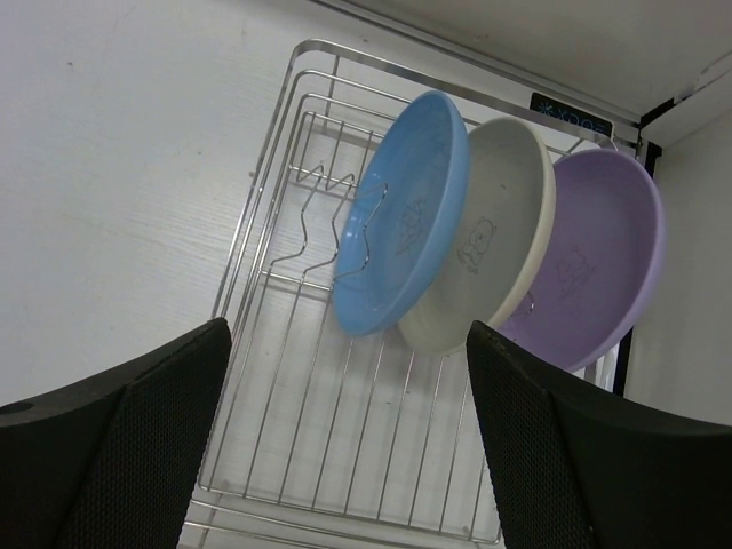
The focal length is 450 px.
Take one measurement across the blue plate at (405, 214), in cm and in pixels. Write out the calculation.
Physical span ≈ 17.9 cm
Edge pixels: (361, 334), (448, 96)
Apparent span = √((448 - 361)² + (334 - 96)²) = 253 px
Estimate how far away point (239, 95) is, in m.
0.46
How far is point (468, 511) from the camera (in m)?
0.44
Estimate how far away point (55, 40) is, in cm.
43.9
